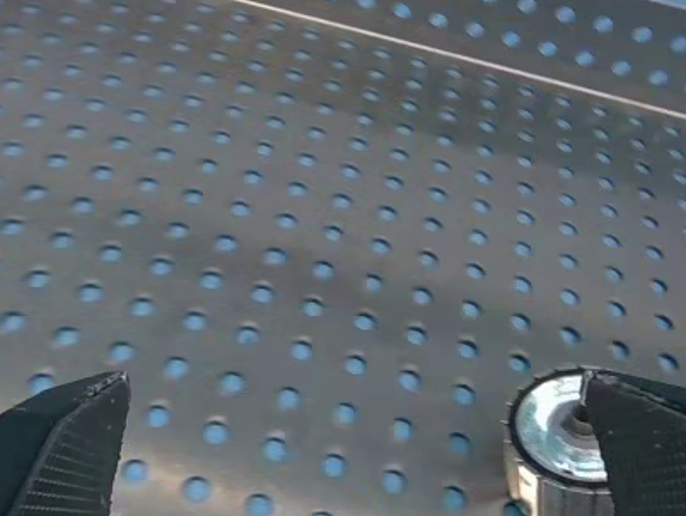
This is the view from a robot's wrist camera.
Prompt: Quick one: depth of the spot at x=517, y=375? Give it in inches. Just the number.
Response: 8.2

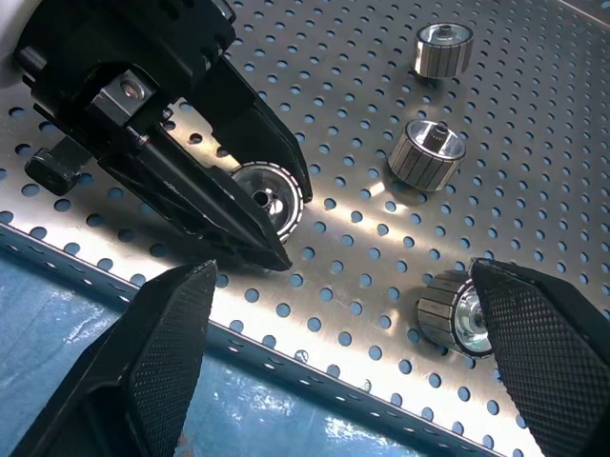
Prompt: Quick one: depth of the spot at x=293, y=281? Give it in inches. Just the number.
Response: 6.9

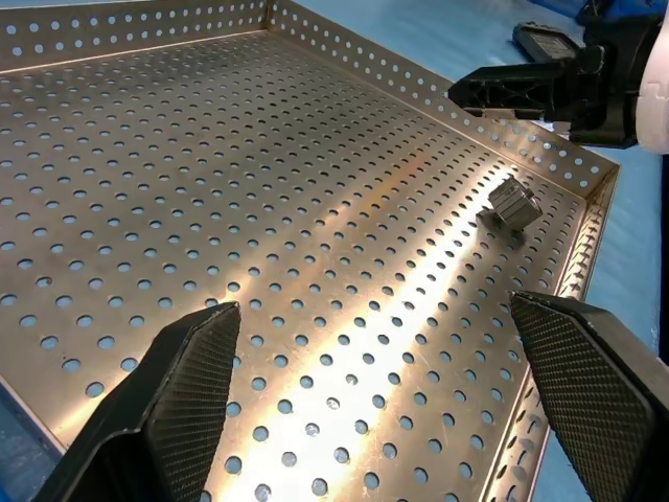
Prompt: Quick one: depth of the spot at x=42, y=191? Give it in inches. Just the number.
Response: 8.6

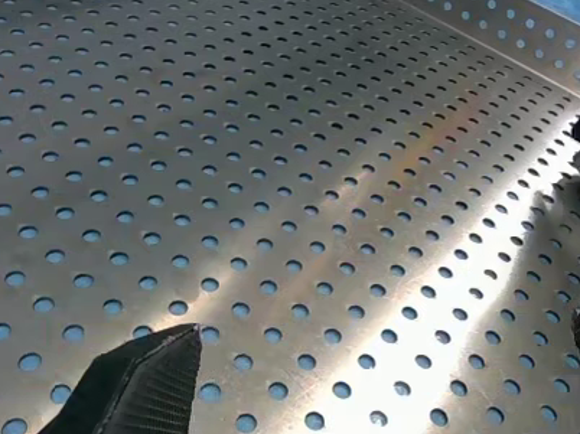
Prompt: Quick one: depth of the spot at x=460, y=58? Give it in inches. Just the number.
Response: 15.1

